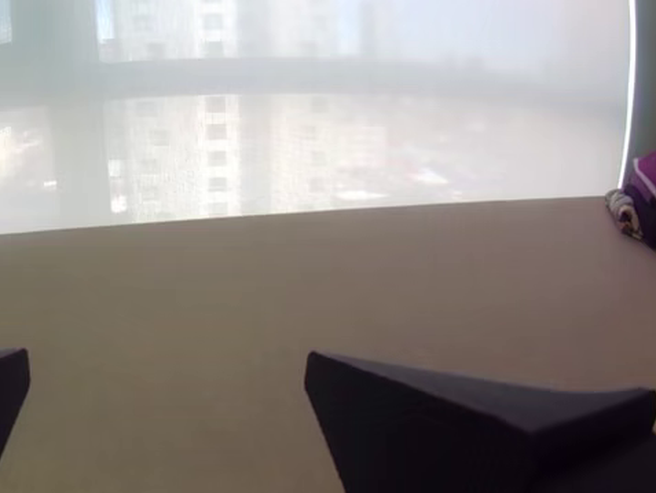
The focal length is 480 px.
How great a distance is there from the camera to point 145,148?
687 mm

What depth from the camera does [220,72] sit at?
69.2cm

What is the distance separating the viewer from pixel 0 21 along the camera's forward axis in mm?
526

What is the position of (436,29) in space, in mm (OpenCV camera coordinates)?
(226, -385, 803)

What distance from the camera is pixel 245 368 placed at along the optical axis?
30.4cm

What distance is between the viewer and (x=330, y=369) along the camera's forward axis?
0.334 feet

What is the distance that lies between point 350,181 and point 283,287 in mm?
460

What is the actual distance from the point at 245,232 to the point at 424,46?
525 millimetres

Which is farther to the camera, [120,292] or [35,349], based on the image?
[120,292]

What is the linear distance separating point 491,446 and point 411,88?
0.836 m

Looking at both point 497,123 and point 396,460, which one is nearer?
point 396,460

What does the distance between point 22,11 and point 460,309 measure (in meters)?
0.697

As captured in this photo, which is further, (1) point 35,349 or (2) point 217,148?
(2) point 217,148

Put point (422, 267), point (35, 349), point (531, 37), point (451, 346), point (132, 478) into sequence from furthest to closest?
point (531, 37) > point (422, 267) > point (451, 346) > point (35, 349) > point (132, 478)

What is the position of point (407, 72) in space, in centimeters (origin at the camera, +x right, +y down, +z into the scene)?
(15.9, -30.3, 81.0)

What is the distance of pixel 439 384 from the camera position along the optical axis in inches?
2.98

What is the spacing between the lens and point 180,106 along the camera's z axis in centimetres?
68.7

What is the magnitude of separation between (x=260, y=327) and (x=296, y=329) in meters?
0.027

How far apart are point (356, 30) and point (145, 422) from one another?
0.703m

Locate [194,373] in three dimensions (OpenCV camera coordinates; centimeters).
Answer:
(-8.4, 8.3, 29.2)

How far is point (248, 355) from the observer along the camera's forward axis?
31.8 centimetres

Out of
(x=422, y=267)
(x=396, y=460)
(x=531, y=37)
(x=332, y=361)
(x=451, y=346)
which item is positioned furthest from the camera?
(x=531, y=37)

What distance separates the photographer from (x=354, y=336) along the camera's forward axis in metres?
0.354
